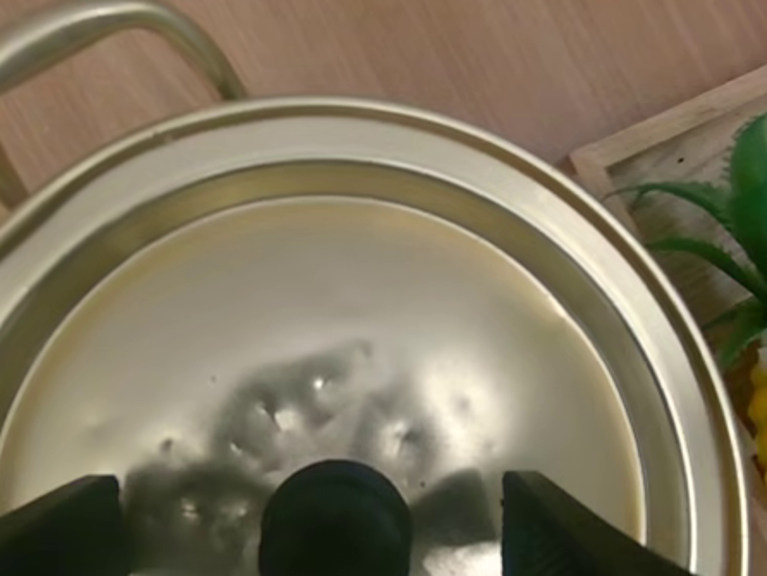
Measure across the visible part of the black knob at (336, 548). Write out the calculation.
Physical span ≈ 2.4 cm
Edge pixels: (260, 543), (411, 554)
Span in the image = √((411 − 260)² + (554 − 543)²) = 151 px
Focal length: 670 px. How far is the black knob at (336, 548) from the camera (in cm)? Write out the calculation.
Depth = focal length × physical span / span in the image = 670 × 2.4 / 151 = 10.6 cm
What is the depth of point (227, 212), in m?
0.137
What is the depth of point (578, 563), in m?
0.081
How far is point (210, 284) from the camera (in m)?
0.135
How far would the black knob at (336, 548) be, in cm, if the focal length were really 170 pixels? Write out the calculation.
Depth = focal length × physical span / span in the image = 170 × 2.4 / 151 = 2.7 cm
